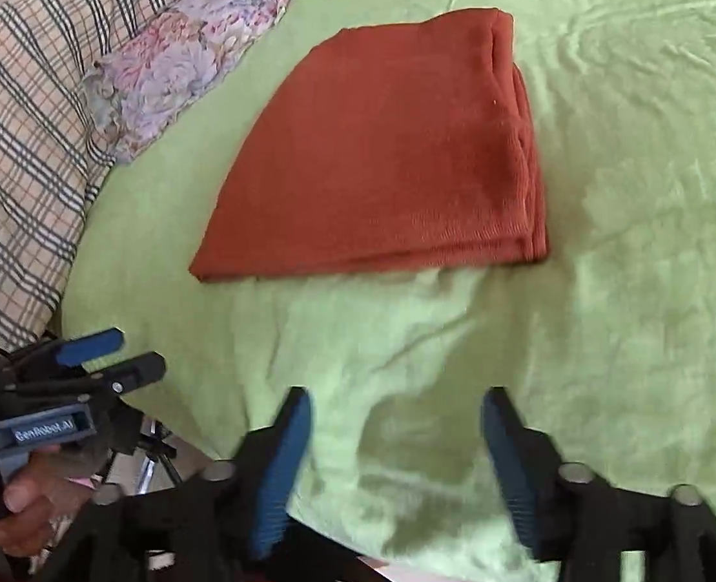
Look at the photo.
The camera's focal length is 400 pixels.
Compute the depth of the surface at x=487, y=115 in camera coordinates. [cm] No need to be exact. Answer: 21 cm
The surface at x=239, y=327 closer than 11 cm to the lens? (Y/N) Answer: N
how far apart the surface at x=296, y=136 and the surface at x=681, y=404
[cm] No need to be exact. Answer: 28 cm
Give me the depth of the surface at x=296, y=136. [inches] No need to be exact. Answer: 11 in
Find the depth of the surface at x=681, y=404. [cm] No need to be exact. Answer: 10 cm
